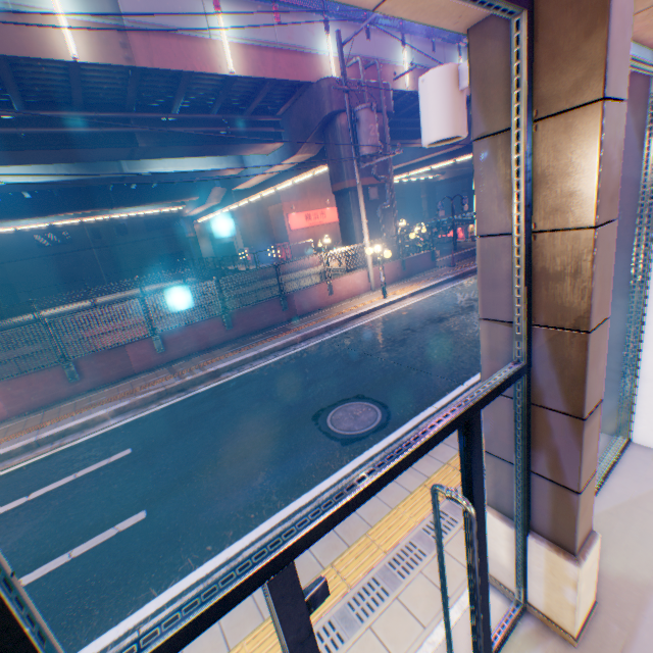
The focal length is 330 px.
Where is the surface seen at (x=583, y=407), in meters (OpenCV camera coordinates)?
(1.54, 0.49, 1.96)

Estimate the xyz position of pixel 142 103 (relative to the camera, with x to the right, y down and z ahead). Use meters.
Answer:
(-7.61, -9.21, 13.48)

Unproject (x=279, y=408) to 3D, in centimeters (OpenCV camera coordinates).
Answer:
(-103, 178, 709)

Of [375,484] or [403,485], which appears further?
[403,485]

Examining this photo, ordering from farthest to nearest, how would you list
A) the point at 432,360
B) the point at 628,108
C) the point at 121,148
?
the point at 121,148
the point at 432,360
the point at 628,108

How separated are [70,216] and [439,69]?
37.8m

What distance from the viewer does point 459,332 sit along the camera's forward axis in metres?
9.34

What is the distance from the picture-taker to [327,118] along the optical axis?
1471 centimetres

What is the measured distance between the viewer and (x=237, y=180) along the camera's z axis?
2384cm

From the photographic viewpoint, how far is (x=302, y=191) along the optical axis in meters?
33.1

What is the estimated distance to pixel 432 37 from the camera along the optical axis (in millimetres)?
17875

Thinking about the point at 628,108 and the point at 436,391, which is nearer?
the point at 628,108

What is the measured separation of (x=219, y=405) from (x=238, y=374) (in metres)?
1.63

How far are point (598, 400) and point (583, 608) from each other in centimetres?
176

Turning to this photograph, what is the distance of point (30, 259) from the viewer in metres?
40.3

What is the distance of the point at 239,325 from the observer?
38.7ft

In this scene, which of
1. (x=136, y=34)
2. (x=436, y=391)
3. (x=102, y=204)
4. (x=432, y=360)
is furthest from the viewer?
(x=102, y=204)

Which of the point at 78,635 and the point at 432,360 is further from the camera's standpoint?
the point at 432,360

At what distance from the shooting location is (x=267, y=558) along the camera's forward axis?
1140 mm

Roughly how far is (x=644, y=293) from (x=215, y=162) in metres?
22.6

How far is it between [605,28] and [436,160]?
3010cm

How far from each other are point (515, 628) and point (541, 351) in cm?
240

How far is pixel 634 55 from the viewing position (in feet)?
8.07
